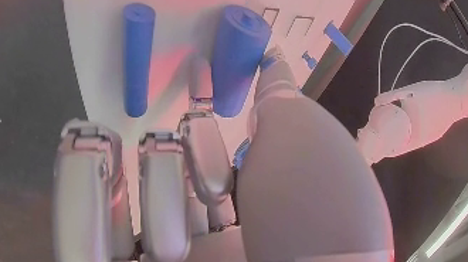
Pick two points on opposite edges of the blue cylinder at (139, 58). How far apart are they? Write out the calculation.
Actual span ≈ 4.8 cm
Edge pixels: (139, 3), (139, 115)
Span in pixels = 115 − 3 = 112 px
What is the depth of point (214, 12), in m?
0.110
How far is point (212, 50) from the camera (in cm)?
13.1
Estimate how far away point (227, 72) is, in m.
0.115
